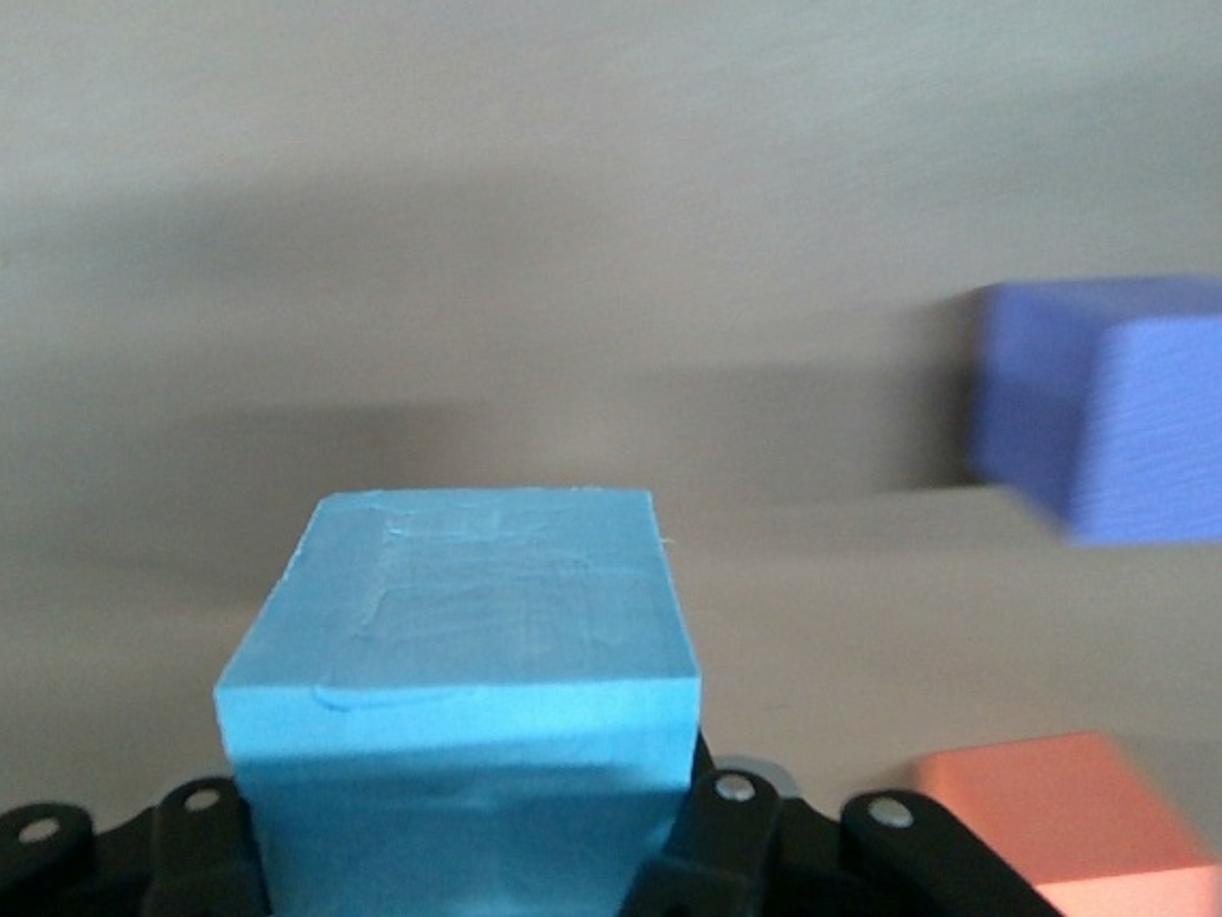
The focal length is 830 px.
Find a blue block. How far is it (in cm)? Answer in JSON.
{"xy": [461, 687], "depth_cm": 11.2}
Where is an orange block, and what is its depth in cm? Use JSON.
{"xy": [1058, 805], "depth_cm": 28.8}
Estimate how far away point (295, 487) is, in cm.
28.4
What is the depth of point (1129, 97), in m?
0.241
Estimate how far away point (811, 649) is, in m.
0.304
